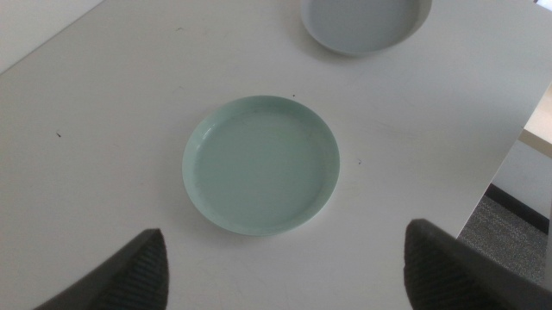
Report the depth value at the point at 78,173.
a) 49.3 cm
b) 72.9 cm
a

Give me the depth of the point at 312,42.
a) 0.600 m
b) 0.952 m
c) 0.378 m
a

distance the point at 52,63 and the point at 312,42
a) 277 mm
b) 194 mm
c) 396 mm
c

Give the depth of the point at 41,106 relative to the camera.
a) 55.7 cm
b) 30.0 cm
a

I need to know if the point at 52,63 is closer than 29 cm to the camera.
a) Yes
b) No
b

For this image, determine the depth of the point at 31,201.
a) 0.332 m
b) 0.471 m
b

